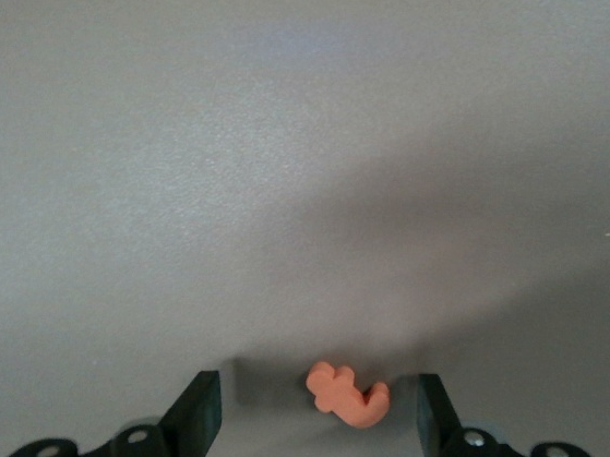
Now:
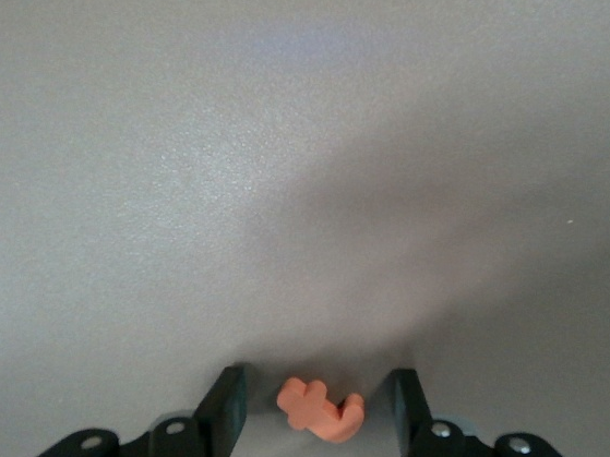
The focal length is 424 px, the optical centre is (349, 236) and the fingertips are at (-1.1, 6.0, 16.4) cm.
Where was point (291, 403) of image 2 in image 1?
[320, 385]
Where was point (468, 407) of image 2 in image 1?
[492, 405]
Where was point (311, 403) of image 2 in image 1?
[338, 387]
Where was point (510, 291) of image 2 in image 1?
[535, 299]
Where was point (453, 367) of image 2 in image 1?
[478, 366]
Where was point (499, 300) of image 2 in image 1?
[524, 306]
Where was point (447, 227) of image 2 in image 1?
[469, 238]
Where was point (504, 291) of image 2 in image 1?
[530, 299]
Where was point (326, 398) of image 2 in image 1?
[353, 384]
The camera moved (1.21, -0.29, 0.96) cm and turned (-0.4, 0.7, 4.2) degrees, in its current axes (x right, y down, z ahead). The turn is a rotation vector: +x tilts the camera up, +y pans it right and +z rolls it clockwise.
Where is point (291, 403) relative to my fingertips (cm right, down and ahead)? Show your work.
In image 1: (320, 385)
Lens distortion: small
Without the rotation = (320, 385) rotated by (0.4, -0.7, -4.2) degrees = (326, 384)
Shift in x = 326 - 291 = 35 px
Pixels from centre = 326 - 349 = -23 px
Depth = (focal length * move right - pixels from centre * move ahead) / shift = (424 * 1.21 - (-23) * 0.96) / 35 = (513.04 - (-22.08)) / 35 = 535.12 / 35 = 15.3 cm
Right of the camera = (x - centre x) * depth / focal length = (291 - 349) * 15.3 / 424 = -2.1 cm
Down from the camera = (y - centre y) * depth / focal length = (403 - 236) * 15.3 / 424 = 6.0 cm
From the fingertips = (right, down, depth) - fingertips = (-2.1, 6.0, 15.3) - (-1.1, 6.0, 16.4) = (-1.0, 0.0, -1.1) cm
Would the fingertips close on that exact spot? yes
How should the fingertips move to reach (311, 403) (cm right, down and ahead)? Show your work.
In image 1: (338, 387)
Lens distortion: small
Without the rotation = (338, 387) rotated by (0.4, -0.7, -4.2) degrees = (344, 384)
Shift in x = 344 - 311 = 33 px
Pixels from centre = 344 - 349 = -5 px
Depth = (focal length * move right - pixels from centre * move ahead) / shift = (424 * 1.21 - (-5) * 0.96) / 33 = (513.04 - (-4.8)) / 33 = 517.84 / 33 = 15.7 cm
Right of the camera = (x - centre x) * depth / focal length = (311 - 349) * 15.7 / 424 = -1.4 cm
Down from the camera = (y - centre y) * depth / focal length = (403 - 236) * 15.7 / 424 = 6.2 cm
From the fingertips = (right, down, depth) - fingertips = (-1.4, 6.2, 15.7) - (-1.1, 6.0, 16.4) = (-0.3, 0.2, -0.7) cm
Would the fingertips close on that exact spot? yes
